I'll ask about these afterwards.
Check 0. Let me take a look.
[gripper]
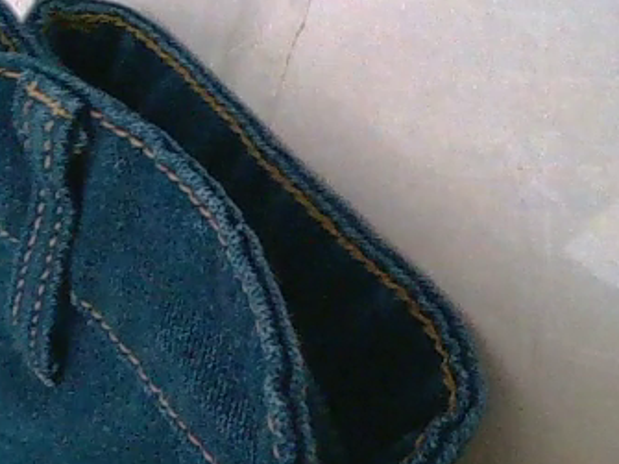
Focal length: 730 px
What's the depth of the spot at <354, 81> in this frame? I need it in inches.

4.4 inches.

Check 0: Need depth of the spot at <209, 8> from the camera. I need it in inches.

5.3 inches.

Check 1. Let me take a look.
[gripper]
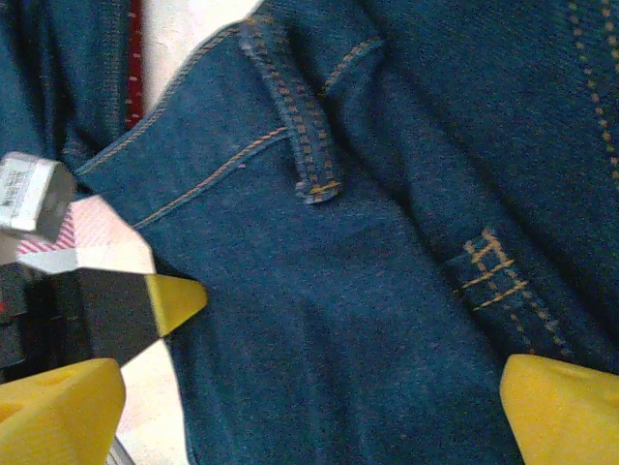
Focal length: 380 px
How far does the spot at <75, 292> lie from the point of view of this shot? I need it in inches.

7.6 inches.

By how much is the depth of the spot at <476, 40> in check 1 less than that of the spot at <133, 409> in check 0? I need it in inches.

0.9 inches.

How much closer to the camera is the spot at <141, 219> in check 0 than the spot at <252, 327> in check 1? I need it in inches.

2.7 inches.

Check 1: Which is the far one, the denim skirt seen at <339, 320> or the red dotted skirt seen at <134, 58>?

The red dotted skirt.

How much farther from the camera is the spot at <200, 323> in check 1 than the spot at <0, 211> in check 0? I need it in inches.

2.8 inches.

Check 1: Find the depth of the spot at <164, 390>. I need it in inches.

13.5 inches.

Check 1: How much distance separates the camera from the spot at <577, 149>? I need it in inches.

3.6 inches.

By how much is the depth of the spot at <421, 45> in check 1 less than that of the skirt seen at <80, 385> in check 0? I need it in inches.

0.9 inches.

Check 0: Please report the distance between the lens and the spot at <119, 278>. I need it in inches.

4.9 inches.

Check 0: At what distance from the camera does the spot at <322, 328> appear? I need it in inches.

4.3 inches.

